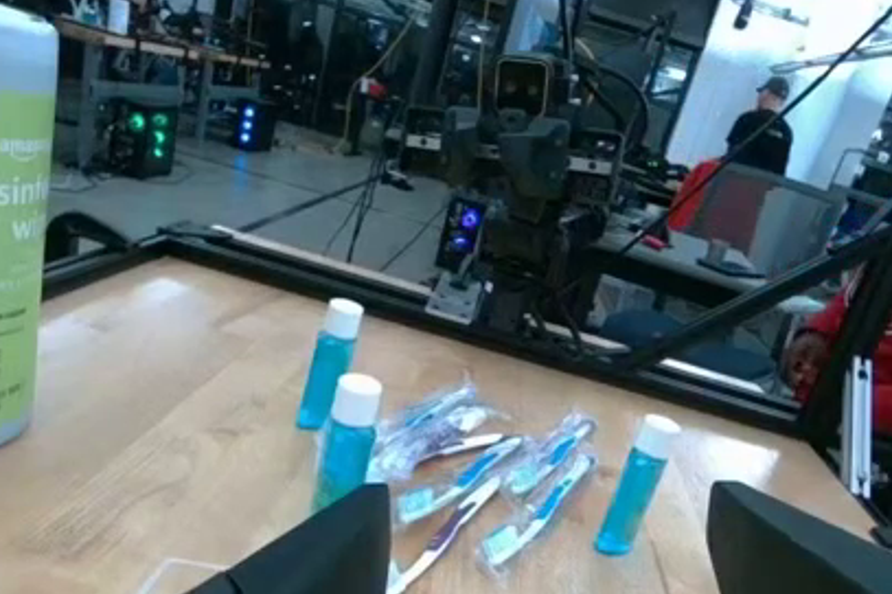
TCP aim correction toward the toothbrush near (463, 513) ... 2 cm to the left and 17 cm down
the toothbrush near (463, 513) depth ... 44 cm
